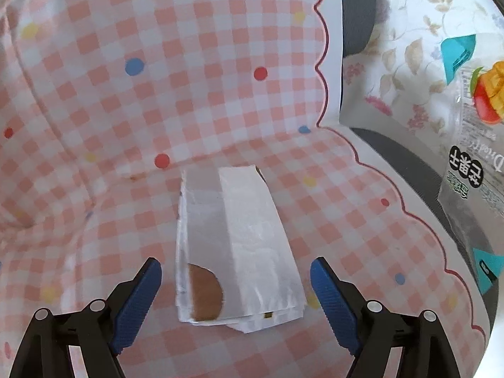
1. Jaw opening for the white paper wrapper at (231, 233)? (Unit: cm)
Approximately 6.9 cm
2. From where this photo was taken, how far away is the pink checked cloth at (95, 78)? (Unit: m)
Approximately 0.120 m
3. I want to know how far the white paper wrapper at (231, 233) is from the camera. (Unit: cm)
Approximately 13.3 cm
